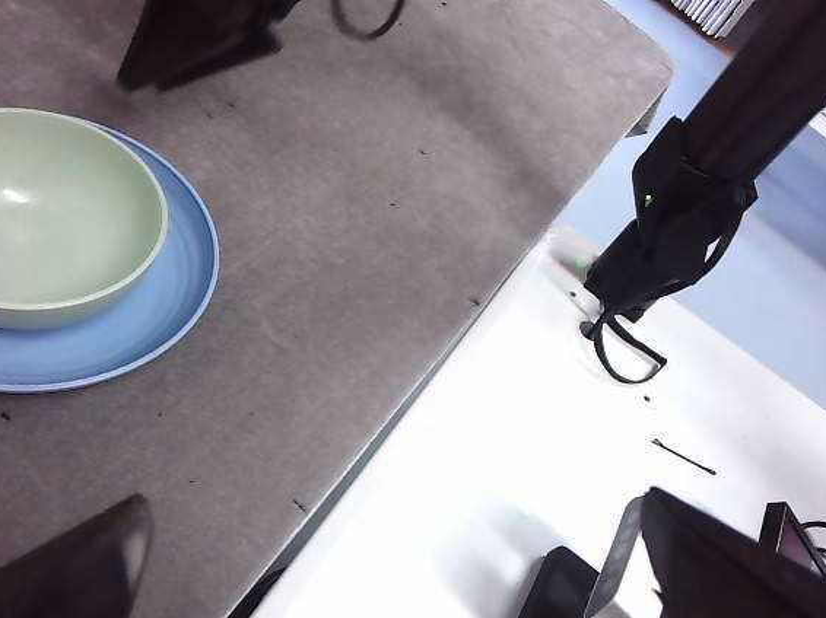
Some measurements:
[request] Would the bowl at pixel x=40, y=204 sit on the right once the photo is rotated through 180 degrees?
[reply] Yes
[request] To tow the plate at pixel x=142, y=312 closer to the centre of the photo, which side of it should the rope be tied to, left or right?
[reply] Right
